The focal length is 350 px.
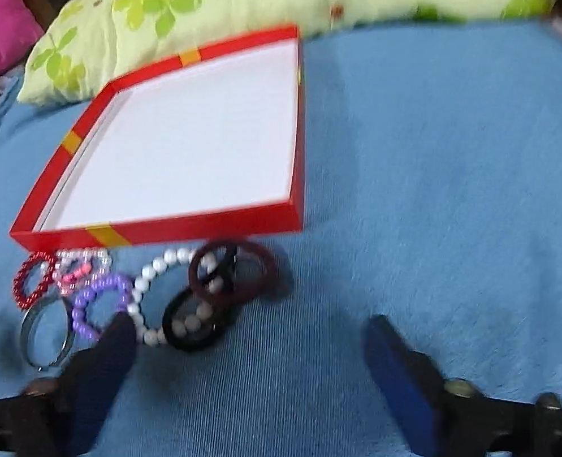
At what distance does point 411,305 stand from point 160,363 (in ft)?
0.461

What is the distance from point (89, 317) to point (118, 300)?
2.8 cm

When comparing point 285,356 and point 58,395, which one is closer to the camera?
point 58,395

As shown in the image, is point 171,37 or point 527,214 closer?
point 527,214

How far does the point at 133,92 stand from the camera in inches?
16.08

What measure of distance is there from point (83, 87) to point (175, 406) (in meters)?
0.473

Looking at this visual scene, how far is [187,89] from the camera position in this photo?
0.358 meters

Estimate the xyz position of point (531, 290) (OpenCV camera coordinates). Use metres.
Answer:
(0.137, 0.034, 0.150)

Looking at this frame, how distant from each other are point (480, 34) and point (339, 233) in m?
0.328

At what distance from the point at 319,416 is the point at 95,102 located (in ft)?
1.392

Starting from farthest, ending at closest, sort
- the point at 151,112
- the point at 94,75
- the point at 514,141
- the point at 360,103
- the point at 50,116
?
the point at 50,116, the point at 94,75, the point at 151,112, the point at 360,103, the point at 514,141

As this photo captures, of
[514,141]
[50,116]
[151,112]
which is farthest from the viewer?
[50,116]

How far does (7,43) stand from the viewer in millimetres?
567

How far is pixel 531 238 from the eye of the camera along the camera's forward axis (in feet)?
0.548

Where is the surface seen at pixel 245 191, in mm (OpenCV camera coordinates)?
(-25, -26, 239)

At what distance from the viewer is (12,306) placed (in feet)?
0.780

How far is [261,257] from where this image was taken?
0.652 ft

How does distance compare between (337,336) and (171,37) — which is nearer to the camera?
(337,336)

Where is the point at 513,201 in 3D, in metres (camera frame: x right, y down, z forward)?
(0.149, -0.016, 0.185)

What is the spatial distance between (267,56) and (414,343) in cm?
32.8

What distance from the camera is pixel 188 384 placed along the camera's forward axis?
0.557ft

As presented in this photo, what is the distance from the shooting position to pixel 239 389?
0.533 ft

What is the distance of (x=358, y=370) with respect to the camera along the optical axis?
0.509 feet
